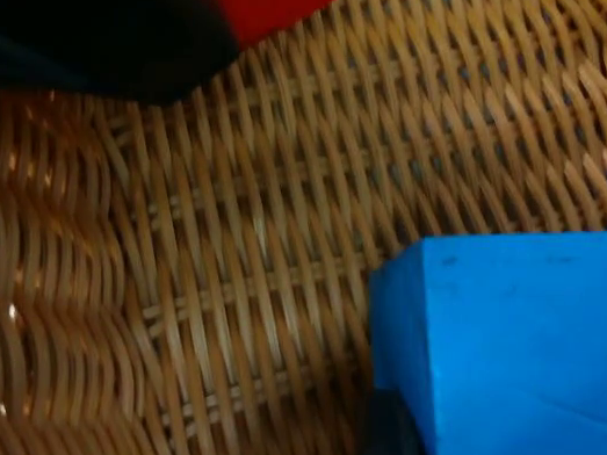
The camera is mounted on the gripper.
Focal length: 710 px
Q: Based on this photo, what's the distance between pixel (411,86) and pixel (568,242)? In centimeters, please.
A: 9 centimeters.
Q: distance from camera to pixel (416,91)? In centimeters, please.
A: 18 centimeters.
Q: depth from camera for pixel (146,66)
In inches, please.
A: 5 inches.
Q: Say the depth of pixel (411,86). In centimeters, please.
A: 18 centimeters.
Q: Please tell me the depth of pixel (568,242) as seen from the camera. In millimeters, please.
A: 99 millimeters.
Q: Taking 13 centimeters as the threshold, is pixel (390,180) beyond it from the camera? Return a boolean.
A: True
